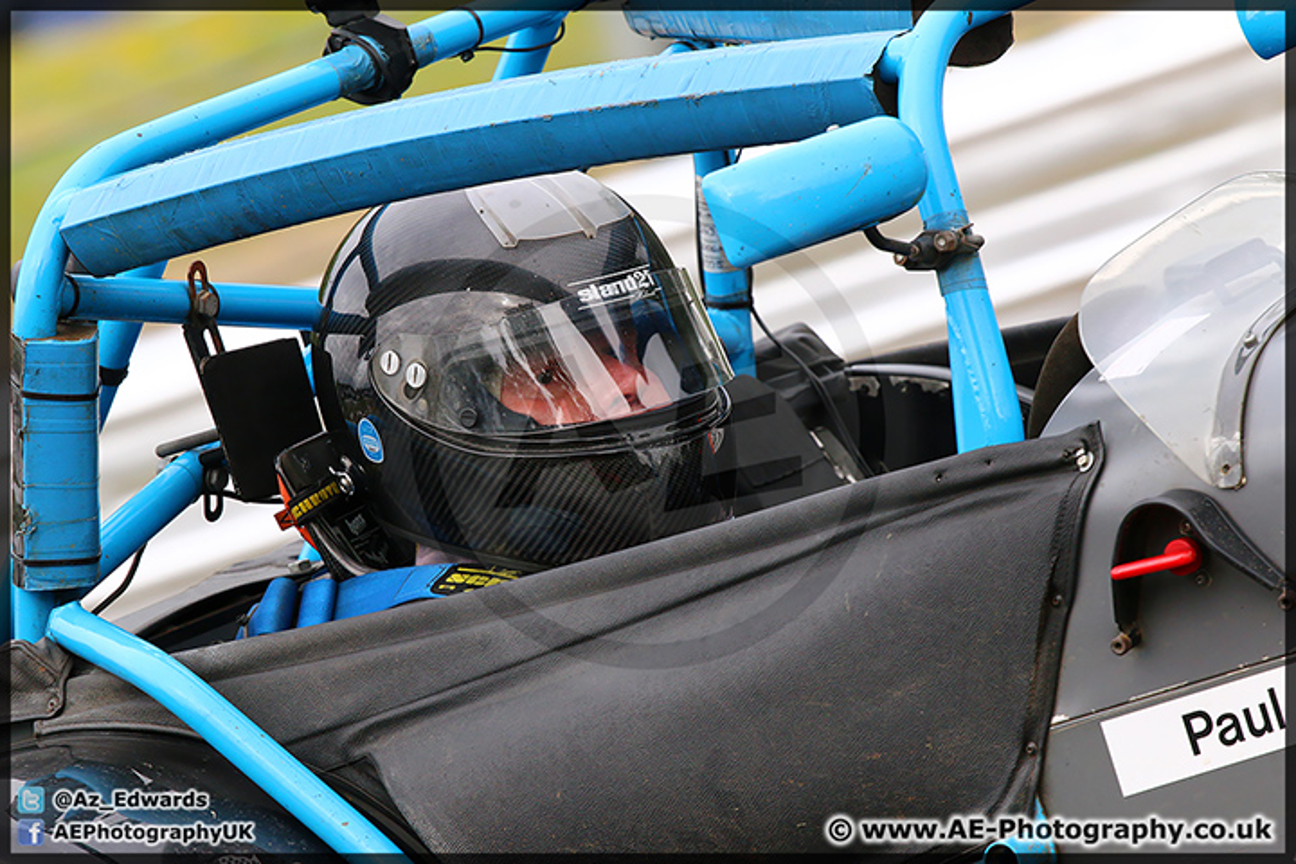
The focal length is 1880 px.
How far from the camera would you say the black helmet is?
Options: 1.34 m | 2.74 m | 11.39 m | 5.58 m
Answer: 1.34 m
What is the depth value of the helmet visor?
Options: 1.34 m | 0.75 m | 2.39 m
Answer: 1.34 m
